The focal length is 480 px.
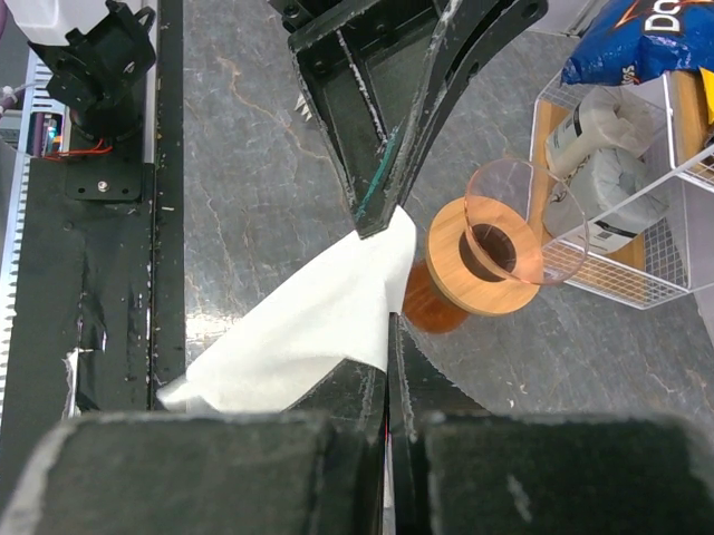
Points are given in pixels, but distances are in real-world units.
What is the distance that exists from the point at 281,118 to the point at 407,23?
0.45 metres

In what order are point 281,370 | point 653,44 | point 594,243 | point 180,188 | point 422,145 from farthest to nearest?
point 594,243 > point 180,188 > point 653,44 > point 422,145 > point 281,370

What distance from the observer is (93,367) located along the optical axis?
46.3 cm

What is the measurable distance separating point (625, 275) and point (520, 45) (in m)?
0.44

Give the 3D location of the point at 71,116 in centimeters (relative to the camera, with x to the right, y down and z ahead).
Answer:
(-29.9, -15.9, 52.7)

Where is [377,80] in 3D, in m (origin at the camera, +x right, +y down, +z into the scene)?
(0.009, -0.076, 0.195)

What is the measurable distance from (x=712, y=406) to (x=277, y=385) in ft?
2.30

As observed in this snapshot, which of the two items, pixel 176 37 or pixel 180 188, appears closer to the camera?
pixel 180 188

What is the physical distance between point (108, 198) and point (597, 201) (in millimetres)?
537

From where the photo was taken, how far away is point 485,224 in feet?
1.49

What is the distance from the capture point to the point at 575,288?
2.066ft

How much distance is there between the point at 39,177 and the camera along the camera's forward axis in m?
0.52

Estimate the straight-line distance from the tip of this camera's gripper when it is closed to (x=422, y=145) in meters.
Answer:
0.08

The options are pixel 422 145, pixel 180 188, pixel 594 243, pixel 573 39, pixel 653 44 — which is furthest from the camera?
pixel 573 39

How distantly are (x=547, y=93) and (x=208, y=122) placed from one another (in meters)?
0.51

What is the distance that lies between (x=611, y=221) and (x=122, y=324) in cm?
54.6

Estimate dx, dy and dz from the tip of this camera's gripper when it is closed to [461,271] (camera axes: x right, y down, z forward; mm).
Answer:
(86, -14, 283)

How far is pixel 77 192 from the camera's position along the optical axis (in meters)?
0.51

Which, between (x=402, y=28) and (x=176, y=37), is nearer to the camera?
(x=402, y=28)

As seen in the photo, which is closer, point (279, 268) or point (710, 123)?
point (710, 123)

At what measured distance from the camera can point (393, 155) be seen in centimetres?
18.8

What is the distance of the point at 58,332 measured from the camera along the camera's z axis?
466mm

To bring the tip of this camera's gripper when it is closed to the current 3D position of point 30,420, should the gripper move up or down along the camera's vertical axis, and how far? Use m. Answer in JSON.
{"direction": "down", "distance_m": 0.115}

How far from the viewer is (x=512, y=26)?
0.624 ft

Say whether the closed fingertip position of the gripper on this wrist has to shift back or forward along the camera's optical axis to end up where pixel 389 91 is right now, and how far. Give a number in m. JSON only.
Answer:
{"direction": "forward", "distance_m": 0.043}

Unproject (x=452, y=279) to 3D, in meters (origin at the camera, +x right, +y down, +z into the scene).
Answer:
(0.086, 0.010, 0.426)

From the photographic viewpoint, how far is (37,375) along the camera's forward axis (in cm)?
45.0
